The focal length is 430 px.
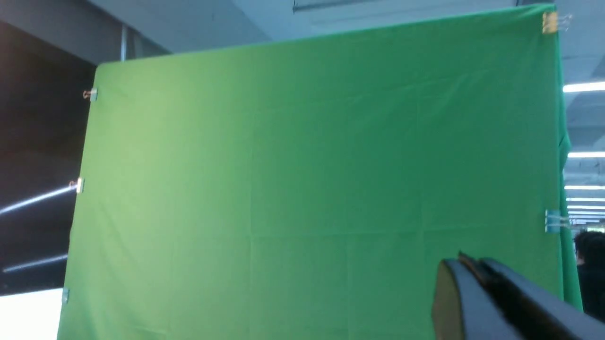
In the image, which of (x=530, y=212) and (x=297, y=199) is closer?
(x=530, y=212)

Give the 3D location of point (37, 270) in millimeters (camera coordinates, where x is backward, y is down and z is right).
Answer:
(-1120, 280, -695)

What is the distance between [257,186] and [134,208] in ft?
0.819

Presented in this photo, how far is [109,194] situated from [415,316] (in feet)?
1.852

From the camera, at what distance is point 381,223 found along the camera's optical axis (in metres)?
0.568

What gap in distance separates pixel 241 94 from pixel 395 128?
0.258m

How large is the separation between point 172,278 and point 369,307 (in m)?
0.329

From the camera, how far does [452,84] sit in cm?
55.8

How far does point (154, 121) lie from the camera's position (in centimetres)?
77.2

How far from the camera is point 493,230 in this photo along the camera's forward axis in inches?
19.86

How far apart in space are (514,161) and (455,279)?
452 mm

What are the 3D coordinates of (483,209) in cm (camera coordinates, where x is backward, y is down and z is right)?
(-51.4, 5.6, 19.4)

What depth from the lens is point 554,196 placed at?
483 mm

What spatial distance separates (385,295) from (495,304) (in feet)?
1.573

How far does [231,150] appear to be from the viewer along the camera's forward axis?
27.28 inches

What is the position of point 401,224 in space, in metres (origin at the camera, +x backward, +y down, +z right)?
(-0.555, 0.078, 0.109)

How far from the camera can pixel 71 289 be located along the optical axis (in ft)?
2.655

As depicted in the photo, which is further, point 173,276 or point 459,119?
point 173,276

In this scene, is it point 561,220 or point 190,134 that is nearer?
point 561,220

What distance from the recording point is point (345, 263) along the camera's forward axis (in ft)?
1.909

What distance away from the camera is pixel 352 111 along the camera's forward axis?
0.612 meters
